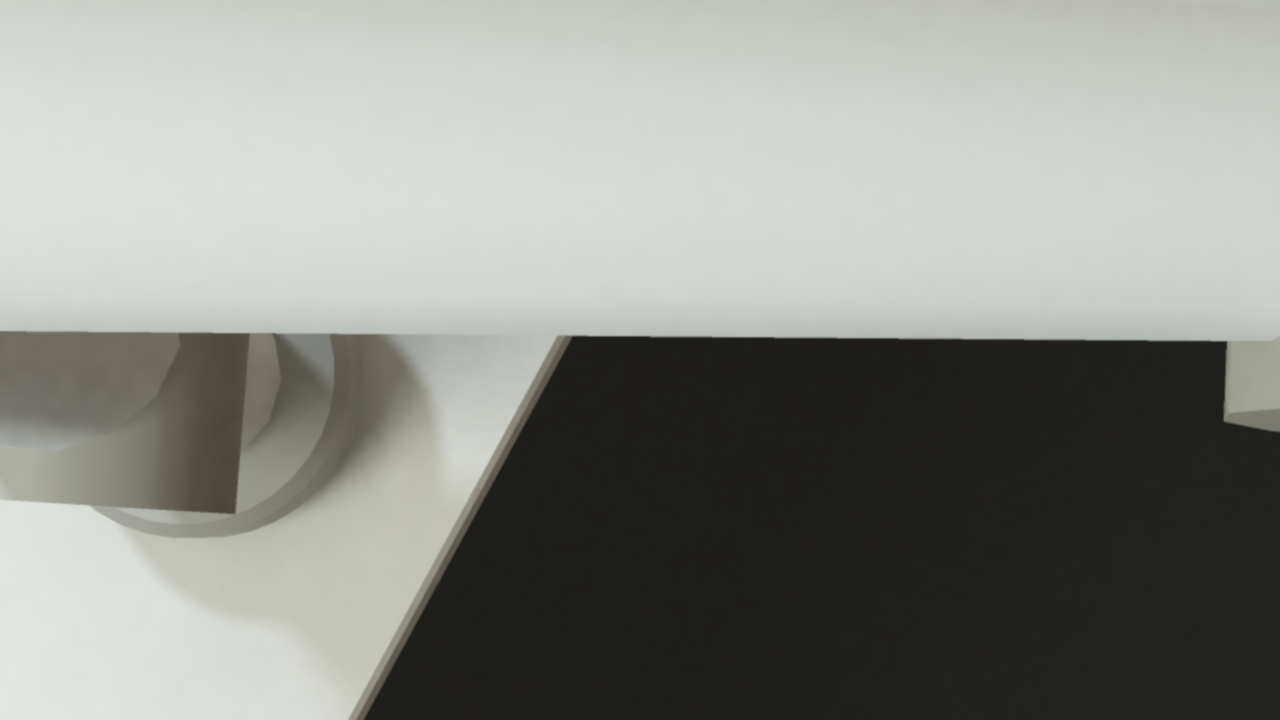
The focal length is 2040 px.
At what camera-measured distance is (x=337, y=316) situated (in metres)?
0.218

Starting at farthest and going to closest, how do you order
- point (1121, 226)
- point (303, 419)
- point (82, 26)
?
1. point (303, 419)
2. point (1121, 226)
3. point (82, 26)

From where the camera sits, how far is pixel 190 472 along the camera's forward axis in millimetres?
473

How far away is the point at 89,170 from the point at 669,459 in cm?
123.1

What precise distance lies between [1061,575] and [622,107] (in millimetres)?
1257

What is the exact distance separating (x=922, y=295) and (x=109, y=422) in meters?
0.274

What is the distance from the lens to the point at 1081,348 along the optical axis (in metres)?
1.429

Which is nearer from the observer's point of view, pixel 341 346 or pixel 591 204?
pixel 591 204

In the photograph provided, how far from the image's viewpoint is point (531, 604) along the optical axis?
1414 mm

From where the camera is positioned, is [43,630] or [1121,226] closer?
[1121,226]

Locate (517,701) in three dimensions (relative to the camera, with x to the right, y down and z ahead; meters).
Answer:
(-0.084, 0.235, 1.408)

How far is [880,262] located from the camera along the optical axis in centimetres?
22.1

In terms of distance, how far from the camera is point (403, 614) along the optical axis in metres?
0.616

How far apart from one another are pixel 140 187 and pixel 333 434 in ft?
1.292

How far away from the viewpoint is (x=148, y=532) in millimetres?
587

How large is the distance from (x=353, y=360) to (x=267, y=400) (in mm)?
33

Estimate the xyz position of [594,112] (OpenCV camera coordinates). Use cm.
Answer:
(-0.5, -2.5, 20.6)

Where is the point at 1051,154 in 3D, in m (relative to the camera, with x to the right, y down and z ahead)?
(0.044, -0.022, 0.218)

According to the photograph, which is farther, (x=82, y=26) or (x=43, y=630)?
(x=43, y=630)

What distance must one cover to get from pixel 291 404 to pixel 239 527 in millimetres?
38

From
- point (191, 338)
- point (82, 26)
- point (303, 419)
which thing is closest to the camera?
point (82, 26)

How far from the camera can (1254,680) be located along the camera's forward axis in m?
1.409

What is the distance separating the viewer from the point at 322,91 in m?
0.199
